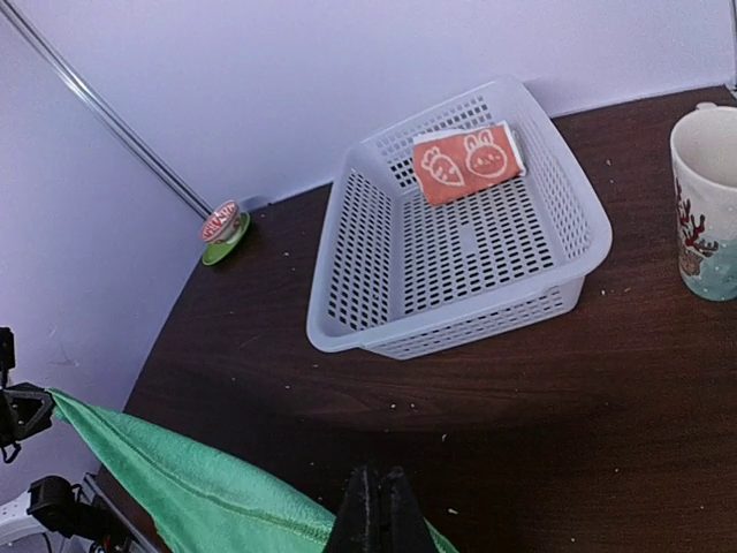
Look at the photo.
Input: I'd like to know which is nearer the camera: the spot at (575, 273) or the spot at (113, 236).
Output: the spot at (575, 273)
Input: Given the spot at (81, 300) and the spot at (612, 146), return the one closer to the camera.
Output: the spot at (612, 146)
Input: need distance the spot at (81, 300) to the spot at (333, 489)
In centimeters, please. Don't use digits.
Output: seventy-one centimetres
